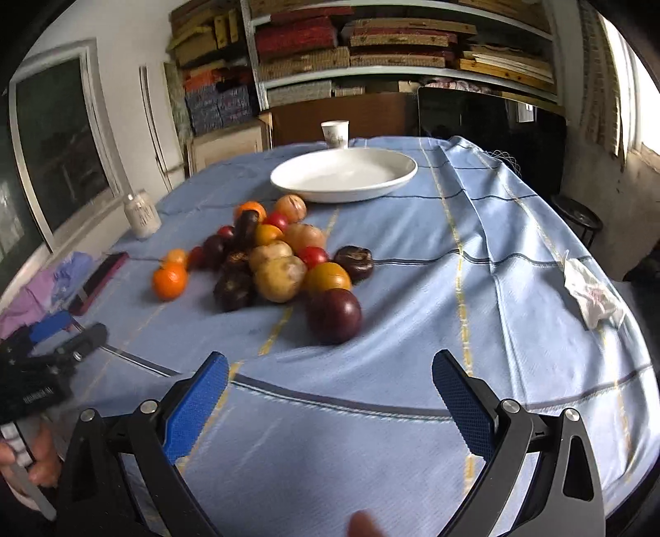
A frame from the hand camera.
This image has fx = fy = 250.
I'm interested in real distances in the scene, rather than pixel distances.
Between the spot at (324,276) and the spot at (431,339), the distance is 9.6 centimeters.
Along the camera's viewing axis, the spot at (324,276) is 20.2 centimeters out.
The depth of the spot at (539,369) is 13.4 centimeters.
